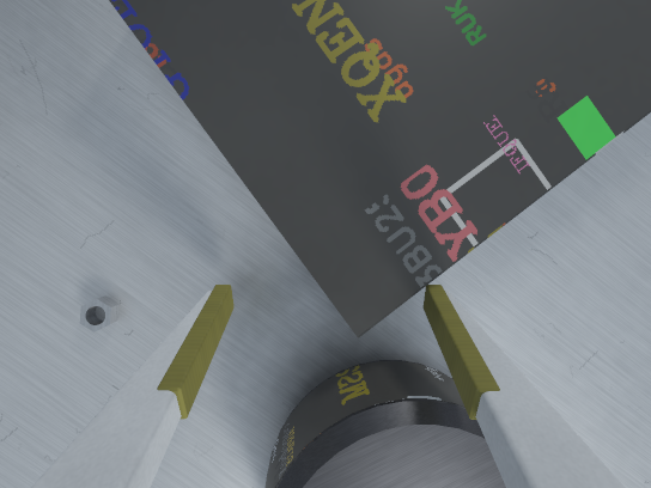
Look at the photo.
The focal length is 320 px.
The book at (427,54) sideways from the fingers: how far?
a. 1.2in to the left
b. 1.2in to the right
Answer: b
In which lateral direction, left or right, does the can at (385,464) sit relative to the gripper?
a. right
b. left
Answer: a
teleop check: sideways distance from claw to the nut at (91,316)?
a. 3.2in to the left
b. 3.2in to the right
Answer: a
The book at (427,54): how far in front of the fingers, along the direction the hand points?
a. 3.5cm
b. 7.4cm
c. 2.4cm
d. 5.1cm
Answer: c
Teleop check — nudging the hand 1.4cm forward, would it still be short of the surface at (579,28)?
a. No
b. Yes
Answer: b
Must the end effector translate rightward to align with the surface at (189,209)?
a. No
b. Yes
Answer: a
